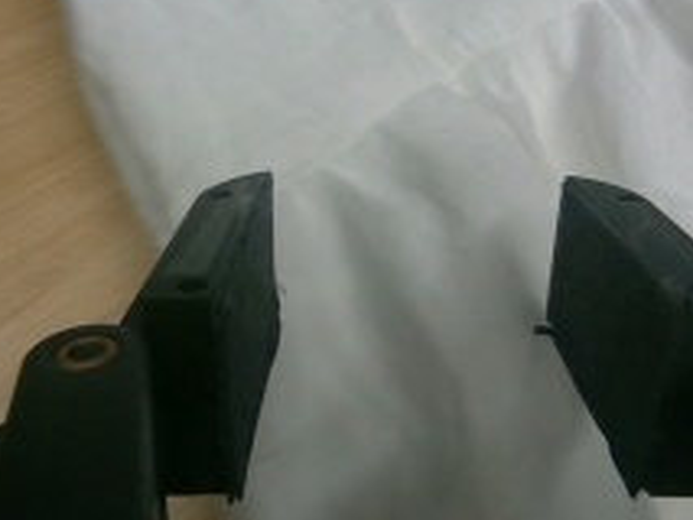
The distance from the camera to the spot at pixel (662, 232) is 8.6 cm.
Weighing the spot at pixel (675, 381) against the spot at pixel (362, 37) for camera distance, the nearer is the spot at pixel (675, 381).
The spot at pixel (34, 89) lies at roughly 17.3 cm from the camera.
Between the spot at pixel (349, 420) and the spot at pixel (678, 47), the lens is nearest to the spot at pixel (349, 420).
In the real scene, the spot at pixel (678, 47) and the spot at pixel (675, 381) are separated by 14.1 cm, point to point.
